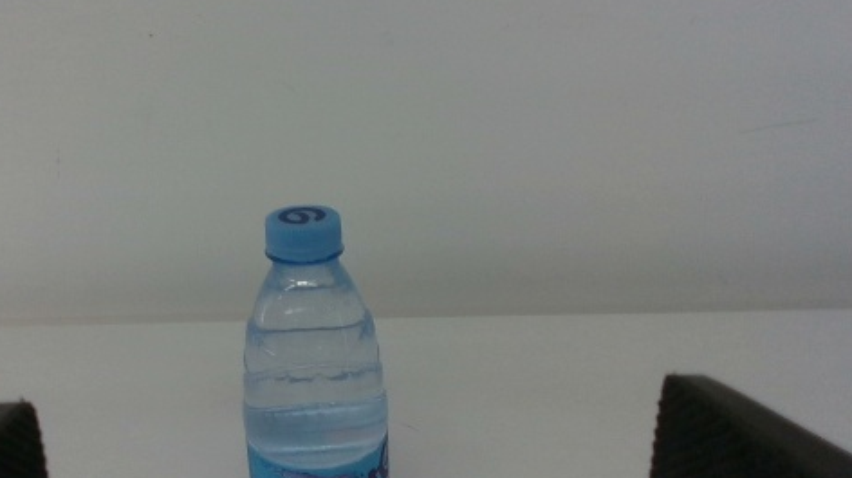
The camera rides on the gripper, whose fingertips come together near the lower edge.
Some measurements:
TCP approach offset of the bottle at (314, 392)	19.3 cm
